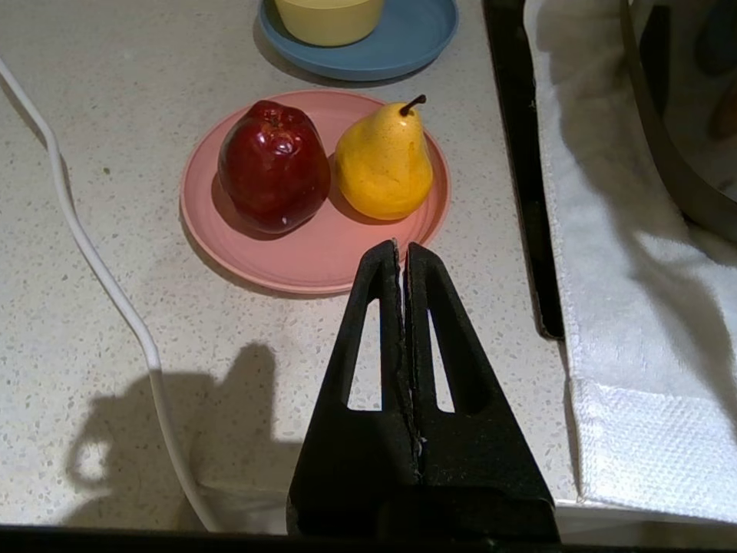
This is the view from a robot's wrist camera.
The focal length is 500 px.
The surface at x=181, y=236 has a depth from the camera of 0.368 m.
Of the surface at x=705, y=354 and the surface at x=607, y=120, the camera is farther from the surface at x=607, y=120.
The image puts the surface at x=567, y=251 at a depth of 0.366 m.
